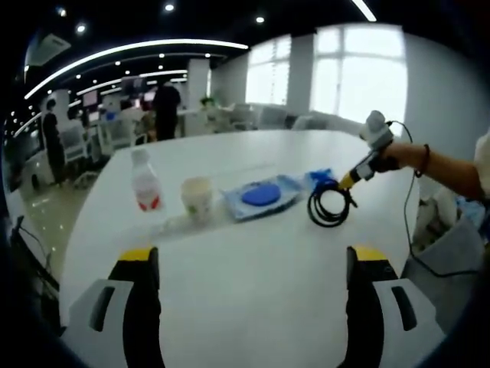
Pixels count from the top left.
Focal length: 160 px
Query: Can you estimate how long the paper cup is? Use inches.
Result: 3.5 inches
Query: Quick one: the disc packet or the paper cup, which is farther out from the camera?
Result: The disc packet
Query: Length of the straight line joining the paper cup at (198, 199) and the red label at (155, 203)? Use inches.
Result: 3.3 inches
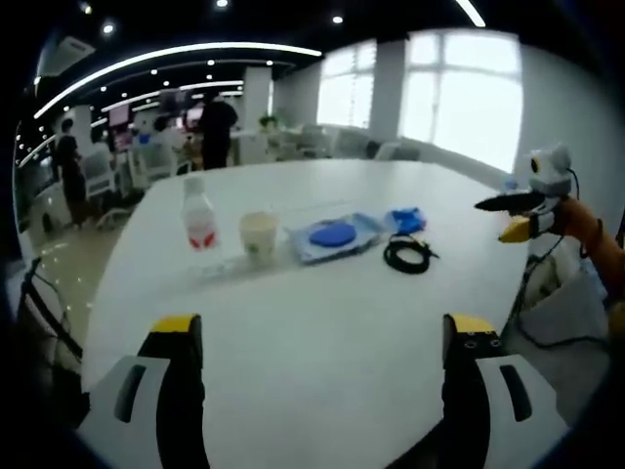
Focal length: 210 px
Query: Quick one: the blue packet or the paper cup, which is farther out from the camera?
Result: The blue packet
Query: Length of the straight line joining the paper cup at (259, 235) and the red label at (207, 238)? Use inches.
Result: 3.3 inches
